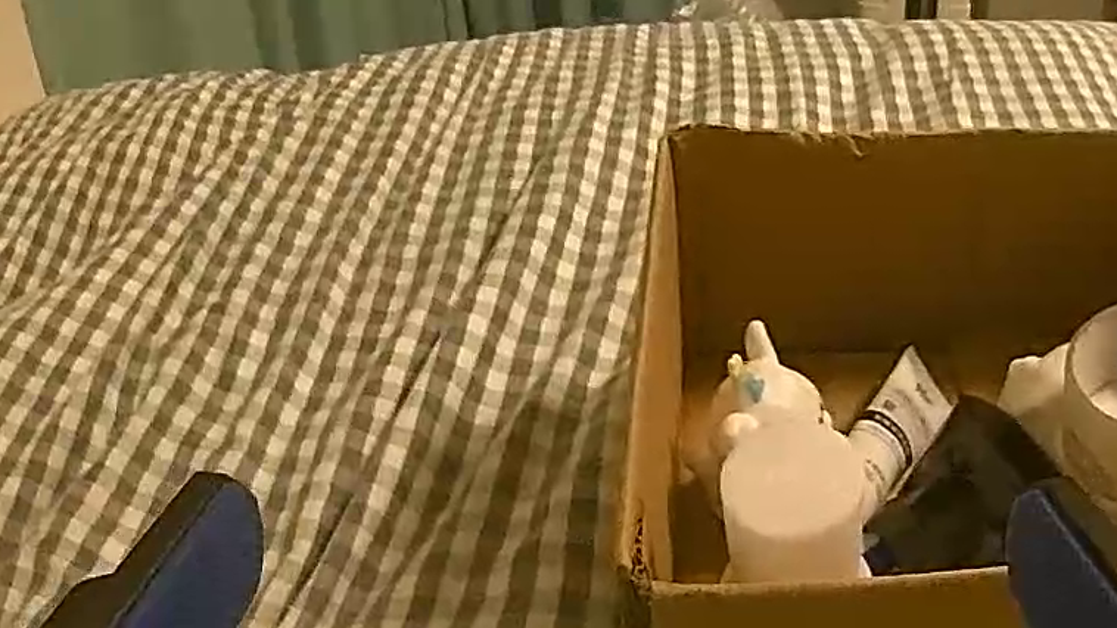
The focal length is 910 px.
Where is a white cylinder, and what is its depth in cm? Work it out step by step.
Location: (795, 490)
Edge pixels: (722, 501), (870, 501)
Size in pixels = 870 − 722 = 148 px
Real size ≈ 3.2 cm
Distance from the camera = focal length × real size / size in pixels = 910 × 3.2 / 148 = 19.7 cm
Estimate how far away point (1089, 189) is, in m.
0.323
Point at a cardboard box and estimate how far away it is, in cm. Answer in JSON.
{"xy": [974, 249], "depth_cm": 34.2}
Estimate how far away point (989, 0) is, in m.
1.959
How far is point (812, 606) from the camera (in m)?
0.177
